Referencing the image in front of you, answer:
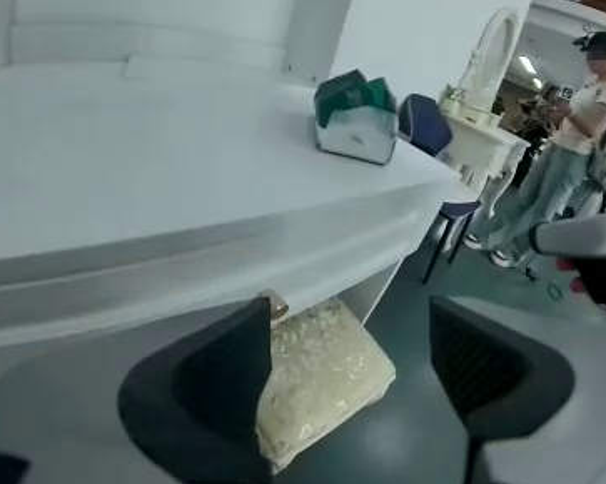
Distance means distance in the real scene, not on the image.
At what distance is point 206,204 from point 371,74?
3.109 feet

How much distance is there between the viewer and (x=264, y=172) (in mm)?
212

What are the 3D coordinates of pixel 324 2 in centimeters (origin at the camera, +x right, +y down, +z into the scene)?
(2.7, -56.3, 42.6)

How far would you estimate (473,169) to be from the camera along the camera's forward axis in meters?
1.15

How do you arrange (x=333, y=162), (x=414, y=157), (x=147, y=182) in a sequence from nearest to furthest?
1. (x=147, y=182)
2. (x=333, y=162)
3. (x=414, y=157)

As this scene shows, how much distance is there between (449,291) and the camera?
47.30 inches

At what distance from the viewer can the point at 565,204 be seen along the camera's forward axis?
1014 millimetres

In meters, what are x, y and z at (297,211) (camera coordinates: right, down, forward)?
(-0.004, -0.023, 0.189)

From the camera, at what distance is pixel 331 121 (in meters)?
0.24

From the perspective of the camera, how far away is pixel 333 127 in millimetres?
247

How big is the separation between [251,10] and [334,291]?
0.70m

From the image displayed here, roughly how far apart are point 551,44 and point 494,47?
10.214ft

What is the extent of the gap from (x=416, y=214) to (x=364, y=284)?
0.958 feet

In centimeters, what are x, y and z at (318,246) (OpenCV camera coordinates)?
(1.3, 0.4, 23.2)

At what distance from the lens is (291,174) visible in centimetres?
21.9

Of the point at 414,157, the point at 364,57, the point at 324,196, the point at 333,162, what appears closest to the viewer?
the point at 324,196

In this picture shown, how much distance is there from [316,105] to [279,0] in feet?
1.80

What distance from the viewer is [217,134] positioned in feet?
0.79

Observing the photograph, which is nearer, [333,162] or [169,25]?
[333,162]

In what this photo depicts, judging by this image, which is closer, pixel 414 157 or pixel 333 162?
pixel 333 162

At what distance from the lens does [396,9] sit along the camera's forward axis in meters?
0.62

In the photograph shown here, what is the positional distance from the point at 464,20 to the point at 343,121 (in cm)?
137.7
